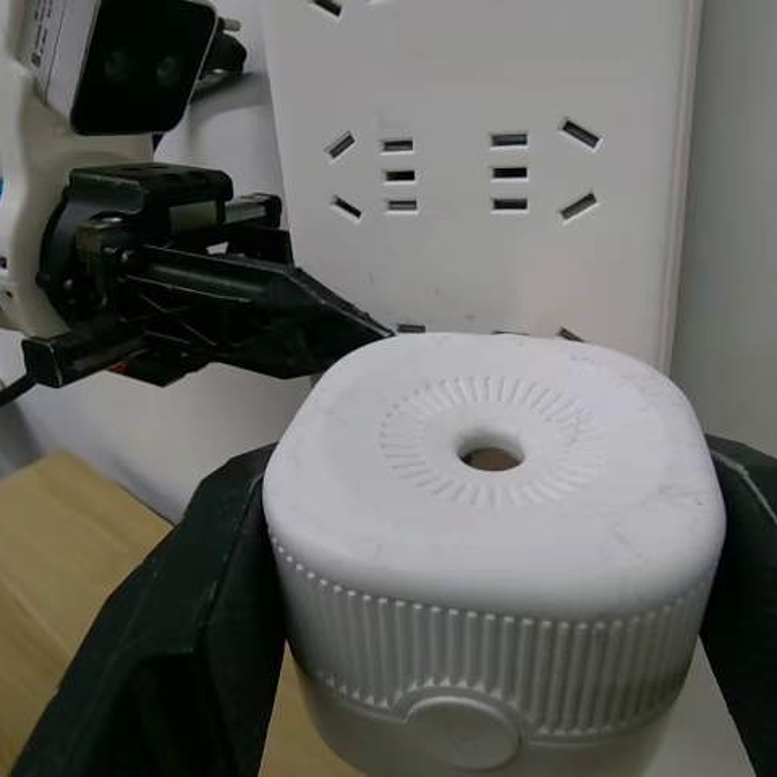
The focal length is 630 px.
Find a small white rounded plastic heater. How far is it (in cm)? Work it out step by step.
Pixel: (496, 510)
Endpoints: (277, 556), (717, 556)
Apparent span = 717 - 277 = 440 px
Actual span ≈ 4.8 cm
Distance from the camera = focal length × actual span / apparent span = 630 × 4.8 / 440 = 6.9 cm
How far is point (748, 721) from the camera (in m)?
0.074
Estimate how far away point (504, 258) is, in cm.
13.3
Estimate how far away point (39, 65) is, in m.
0.157
